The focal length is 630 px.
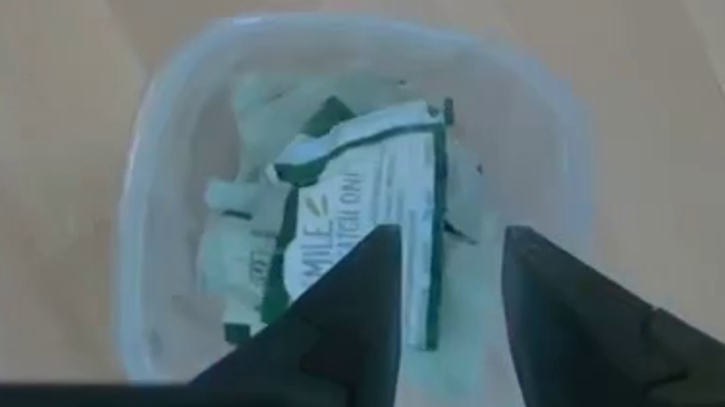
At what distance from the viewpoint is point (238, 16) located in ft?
0.51

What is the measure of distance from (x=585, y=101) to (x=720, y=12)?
4.5 centimetres

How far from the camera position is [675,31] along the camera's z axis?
0.535ft

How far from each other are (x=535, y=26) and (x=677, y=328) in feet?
0.37

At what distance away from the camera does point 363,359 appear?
62mm

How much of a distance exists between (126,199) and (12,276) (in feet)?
0.12

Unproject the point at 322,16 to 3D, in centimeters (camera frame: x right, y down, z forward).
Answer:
(-1.0, -4.7, 15.5)

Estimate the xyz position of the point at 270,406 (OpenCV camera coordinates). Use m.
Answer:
(-0.005, 0.011, 0.035)

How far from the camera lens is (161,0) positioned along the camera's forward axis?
15.4cm

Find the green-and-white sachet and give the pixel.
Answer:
(361, 226)

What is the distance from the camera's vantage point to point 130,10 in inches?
6.06

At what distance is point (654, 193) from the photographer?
17.1cm

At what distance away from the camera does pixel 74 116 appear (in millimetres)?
158

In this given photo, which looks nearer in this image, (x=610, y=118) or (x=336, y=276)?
(x=336, y=276)

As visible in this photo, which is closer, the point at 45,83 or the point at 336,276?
the point at 336,276

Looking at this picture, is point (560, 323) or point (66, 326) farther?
point (66, 326)

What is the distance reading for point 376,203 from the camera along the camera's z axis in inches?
4.93

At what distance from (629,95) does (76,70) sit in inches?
5.68
